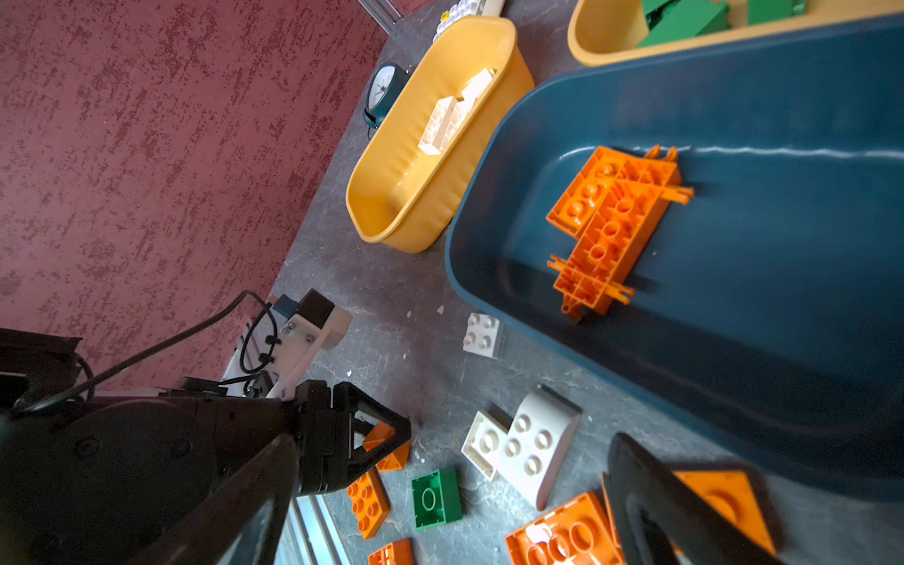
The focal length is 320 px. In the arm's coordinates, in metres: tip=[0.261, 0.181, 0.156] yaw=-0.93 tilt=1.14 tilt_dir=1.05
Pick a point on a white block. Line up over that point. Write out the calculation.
White block: at (544, 424)
Spot straight below the gripper: (605, 466)
Gap right in the picture ≈ -0.026 m
Gap up in the picture ≈ 0.022 m
Picture right, in the arm's axes = (cos(yaw), sin(yaw)) = (cos(-0.93), sin(-0.93)) = (0.598, -0.802)
Picture up, in the arm's axes = (-sin(yaw), cos(yaw)) = (0.802, 0.598)
Move = gap right · picture right + gap up · picture up = -0.026 · (0.598, -0.802) + 0.022 · (0.802, 0.598) = (0.002, 0.034) m
Target = tip + move = (0.261, 0.181) + (0.002, 0.034) = (0.263, 0.215) m
Length of the move = √(0.002² + 0.034²) = 0.034 m
Lined up before moving (within 0.02 m)? 0.034 ≥ 0.02, so no
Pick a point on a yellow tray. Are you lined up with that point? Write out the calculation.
Yellow tray: at (387, 179)
Spot straight below the gripper: (605, 466)
Gap right in the picture ≈ -0.203 m
Gap up in the picture ≈ 0.327 m
Picture right, in the arm's axes = (cos(yaw), sin(yaw)) = (cos(-0.93), sin(-0.93)) = (0.598, -0.802)
Picture up, in the arm's axes = (-sin(yaw), cos(yaw)) = (0.802, 0.598)
Move = gap right · picture right + gap up · picture up = -0.203 · (0.598, -0.802) + 0.327 · (0.802, 0.598) = (0.141, 0.358) m
Target = tip + move = (0.261, 0.181) + (0.141, 0.358) = (0.402, 0.539) m
Length of the move = √(0.141² + 0.358²) = 0.385 m
Lined up (within 0.02 m)? 0.385 ≥ 0.02, so no
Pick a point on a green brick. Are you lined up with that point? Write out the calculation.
Green brick: at (438, 503)
Spot straight below the gripper: (605, 466)
Gap right in the picture ≈ -0.122 m
Gap up in the picture ≈ -0.021 m
Picture right, in the arm's axes = (cos(yaw), sin(yaw)) = (cos(-0.93), sin(-0.93)) = (0.598, -0.802)
Picture up, in the arm's axes = (-sin(yaw), cos(yaw)) = (0.802, 0.598)
Move = gap right · picture right + gap up · picture up = -0.122 · (0.598, -0.802) + (-0.021) · (0.802, 0.598) = (-0.090, 0.085) m
Target = tip + move = (0.261, 0.181) + (-0.090, 0.085) = (0.171, 0.266) m
Length of the move = √((-0.090)² + 0.085²) = 0.124 m
Lined up (within 0.02 m)? 0.124 ≥ 0.02, so no
